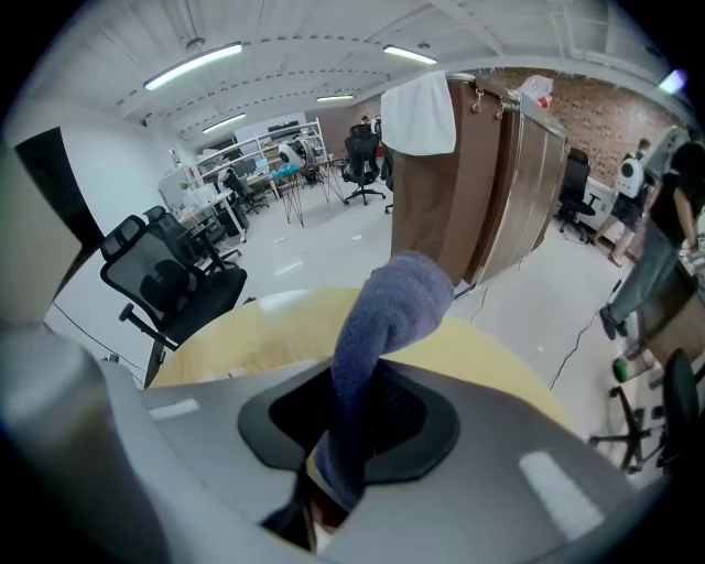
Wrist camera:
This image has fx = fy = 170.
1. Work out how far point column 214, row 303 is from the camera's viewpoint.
roughly 68.0 cm
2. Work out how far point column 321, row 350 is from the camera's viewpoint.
roughly 18.2 cm
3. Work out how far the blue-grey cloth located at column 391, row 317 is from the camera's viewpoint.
roughly 8.7 cm
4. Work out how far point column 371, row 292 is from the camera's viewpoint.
roughly 9.7 cm
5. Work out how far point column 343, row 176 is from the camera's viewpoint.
roughly 240.1 cm
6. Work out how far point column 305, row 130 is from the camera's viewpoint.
roughly 380.0 cm
